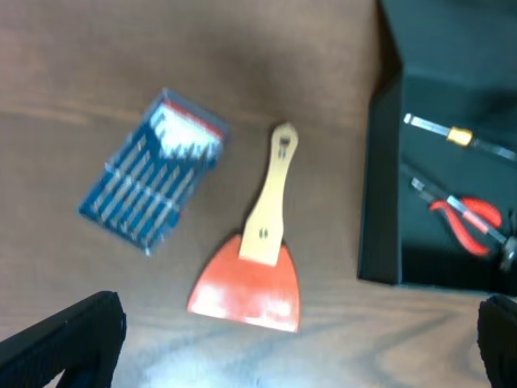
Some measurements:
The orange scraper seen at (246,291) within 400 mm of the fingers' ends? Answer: Yep
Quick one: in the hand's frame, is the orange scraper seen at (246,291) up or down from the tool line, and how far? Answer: Down 147 mm
